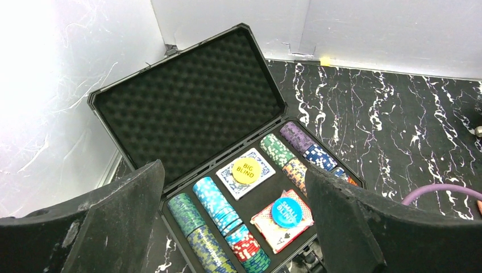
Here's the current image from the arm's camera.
To grasp the yellow Big Blind button at (246, 167), what opening width is needed?
5.1 cm
